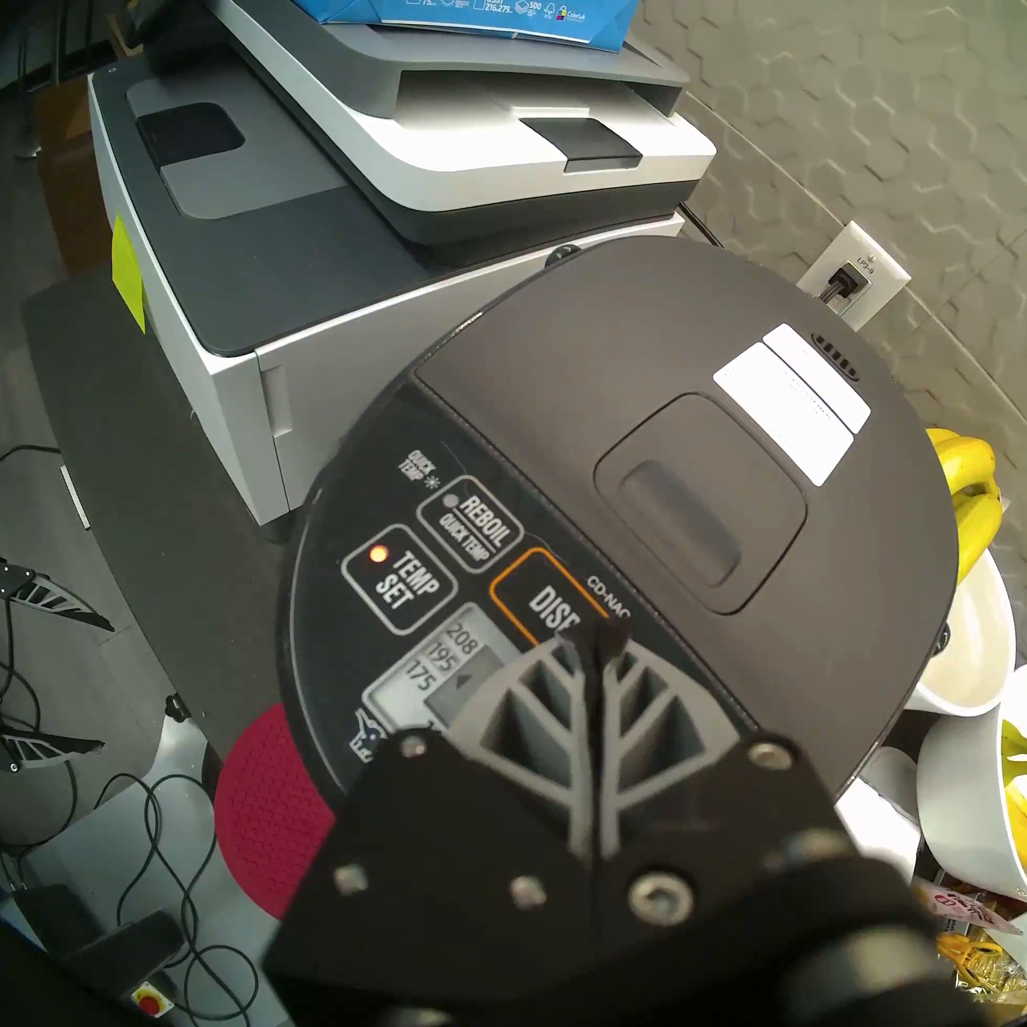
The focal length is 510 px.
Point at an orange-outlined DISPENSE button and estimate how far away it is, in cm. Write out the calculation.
Pixel: (536, 592)
Edge pixels: (518, 628), (572, 577)
Apparent span = sqrt((572 - 518)**2 + (628 - 577)**2) = 74 px
Actual span ~ 1.8 cm
Depth = focal length * actual span / apparent span = 510 * 1.8 / 74 = 12.4 cm
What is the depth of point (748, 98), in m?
0.420
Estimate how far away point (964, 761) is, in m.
0.371
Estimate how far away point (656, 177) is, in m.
0.342
